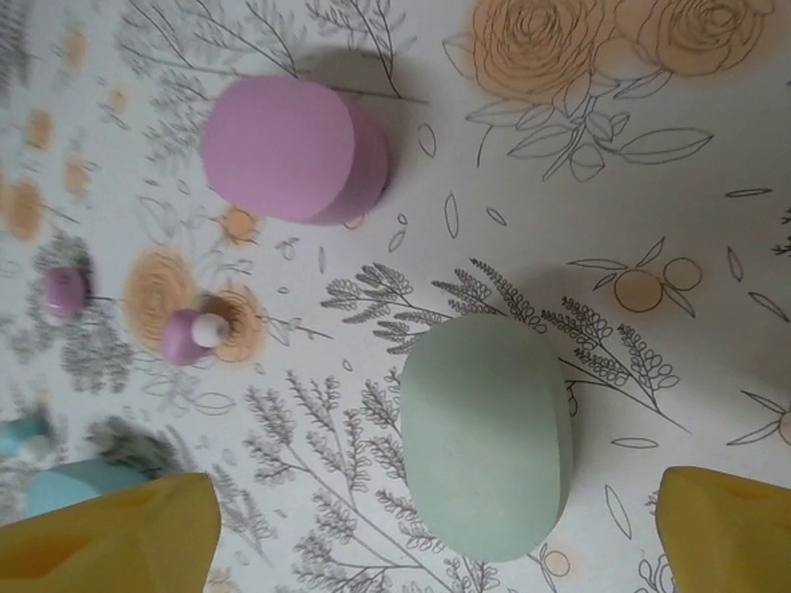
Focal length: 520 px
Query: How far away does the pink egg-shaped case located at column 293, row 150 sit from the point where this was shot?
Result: 14.8cm
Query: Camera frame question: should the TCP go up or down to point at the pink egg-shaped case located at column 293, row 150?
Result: Up
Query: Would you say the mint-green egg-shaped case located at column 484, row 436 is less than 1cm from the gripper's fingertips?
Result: No
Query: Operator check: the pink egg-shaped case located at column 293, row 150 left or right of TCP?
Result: Left
